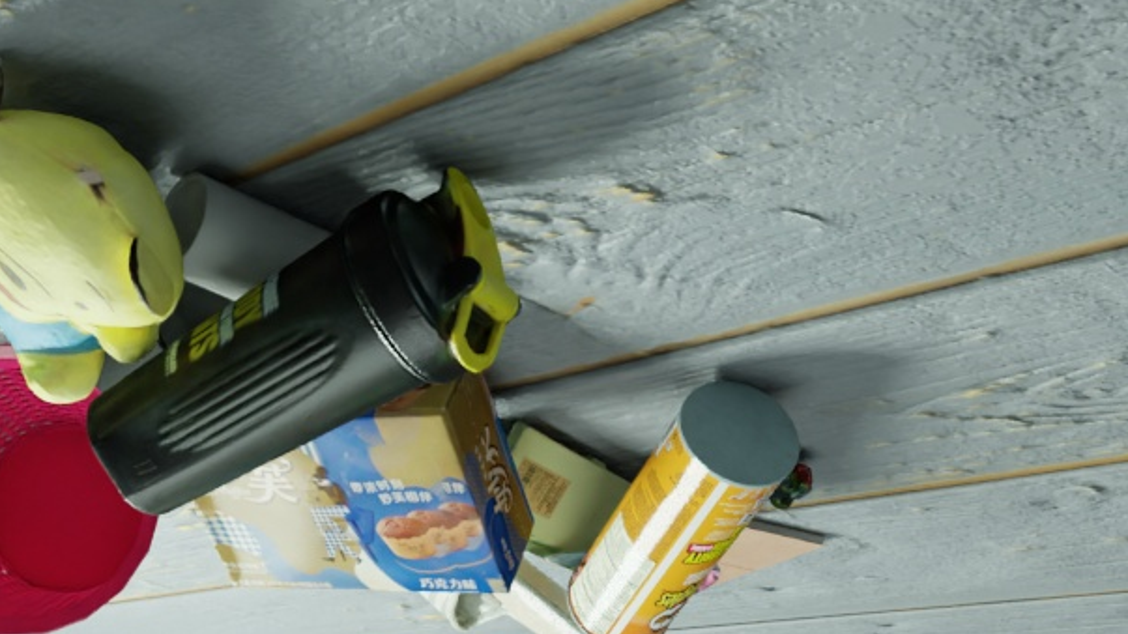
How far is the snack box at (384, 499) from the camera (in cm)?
109.7
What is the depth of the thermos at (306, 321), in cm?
84.1
